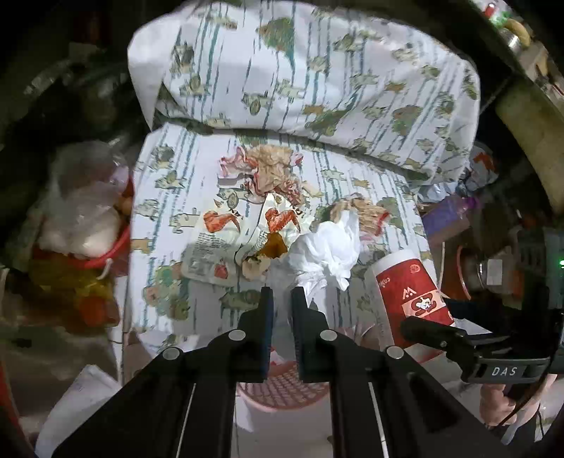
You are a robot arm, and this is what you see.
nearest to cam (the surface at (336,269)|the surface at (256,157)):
surface at (336,269)
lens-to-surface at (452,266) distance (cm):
49
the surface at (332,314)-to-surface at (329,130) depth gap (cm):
7
